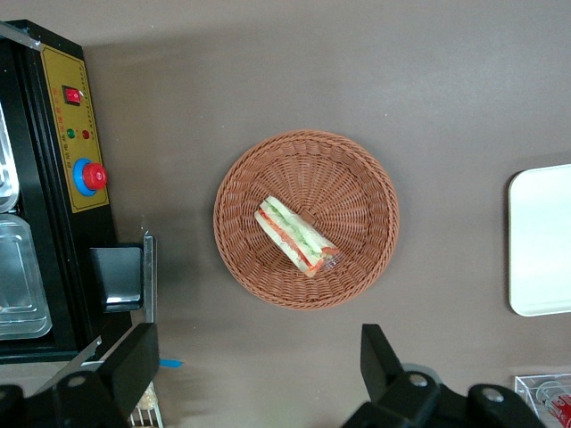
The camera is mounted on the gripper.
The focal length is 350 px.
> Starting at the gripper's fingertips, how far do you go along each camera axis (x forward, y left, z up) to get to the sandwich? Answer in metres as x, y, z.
(0.350, -0.026, 0.027)
